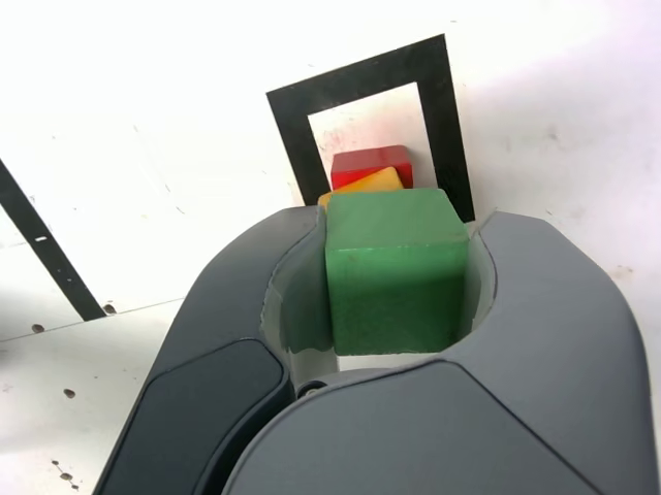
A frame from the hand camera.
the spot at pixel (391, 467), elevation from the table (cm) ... 20
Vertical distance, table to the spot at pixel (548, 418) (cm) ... 19
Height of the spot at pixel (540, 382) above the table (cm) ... 19
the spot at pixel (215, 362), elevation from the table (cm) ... 18
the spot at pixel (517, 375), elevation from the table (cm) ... 19
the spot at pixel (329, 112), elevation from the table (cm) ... 0
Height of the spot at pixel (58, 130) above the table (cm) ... 0
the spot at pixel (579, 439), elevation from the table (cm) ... 20
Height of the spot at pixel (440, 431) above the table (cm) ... 20
